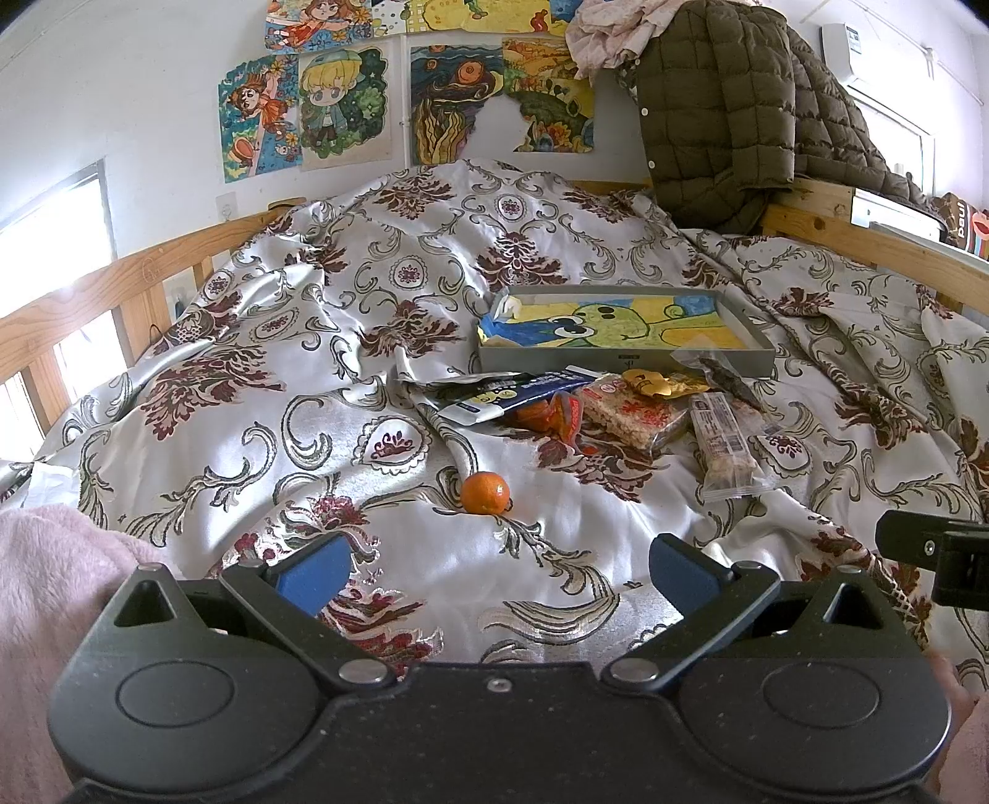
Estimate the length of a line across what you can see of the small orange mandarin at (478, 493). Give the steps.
Physical size ≈ 3.5 cm
Opposite edges: (459, 493), (510, 493)
Size in pixels = 510 - 459 = 51 px
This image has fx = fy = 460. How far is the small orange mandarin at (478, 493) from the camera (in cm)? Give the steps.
Distance = focal length * physical size / size in pixels = 460 * 3.5 / 51 = 31.6 cm
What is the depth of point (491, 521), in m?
0.293
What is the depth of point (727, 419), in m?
0.375
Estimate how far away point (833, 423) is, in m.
0.390
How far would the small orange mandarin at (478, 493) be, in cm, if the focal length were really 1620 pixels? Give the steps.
Distance = focal length * physical size / size in pixels = 1620 * 3.5 / 51 = 111.2 cm
